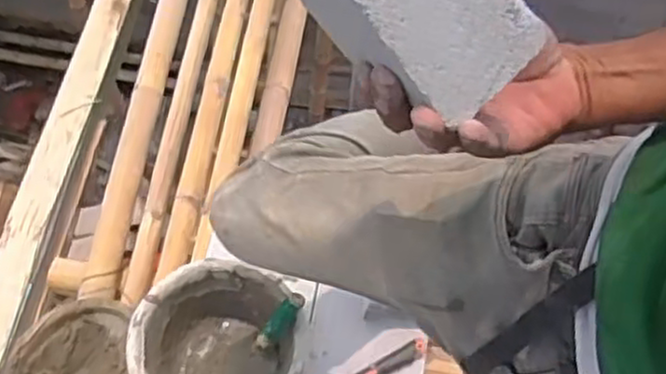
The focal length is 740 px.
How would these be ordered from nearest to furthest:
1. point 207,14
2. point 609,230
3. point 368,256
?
point 609,230 → point 368,256 → point 207,14

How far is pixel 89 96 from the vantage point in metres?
1.886

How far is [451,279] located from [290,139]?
29.0 cm

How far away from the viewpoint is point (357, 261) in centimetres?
70.4

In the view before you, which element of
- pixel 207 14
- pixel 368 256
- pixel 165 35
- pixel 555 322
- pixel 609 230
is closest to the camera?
pixel 609 230

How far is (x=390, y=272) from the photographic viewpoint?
67.9 cm

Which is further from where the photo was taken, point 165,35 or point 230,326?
point 165,35

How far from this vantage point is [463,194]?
2.085 ft

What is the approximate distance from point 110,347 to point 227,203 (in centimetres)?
63.8

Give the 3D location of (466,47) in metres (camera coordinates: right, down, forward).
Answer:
(0.069, -0.072, 0.386)

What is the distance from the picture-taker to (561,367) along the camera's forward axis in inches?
23.82

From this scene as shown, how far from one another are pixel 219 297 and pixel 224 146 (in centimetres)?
61.8

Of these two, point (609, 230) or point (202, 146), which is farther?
point (202, 146)

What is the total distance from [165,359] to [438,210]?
61.2 cm

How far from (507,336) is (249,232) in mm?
294

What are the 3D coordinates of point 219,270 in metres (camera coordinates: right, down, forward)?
(-0.169, 0.124, 1.103)

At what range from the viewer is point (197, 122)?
5.551 feet

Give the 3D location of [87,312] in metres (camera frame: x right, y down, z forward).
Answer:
(-0.429, 0.220, 1.284)

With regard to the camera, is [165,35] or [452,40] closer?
[452,40]

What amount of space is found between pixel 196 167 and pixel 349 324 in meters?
0.619

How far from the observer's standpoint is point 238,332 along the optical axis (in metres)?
1.185

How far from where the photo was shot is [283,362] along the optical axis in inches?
44.00

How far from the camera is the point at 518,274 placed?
2.050ft
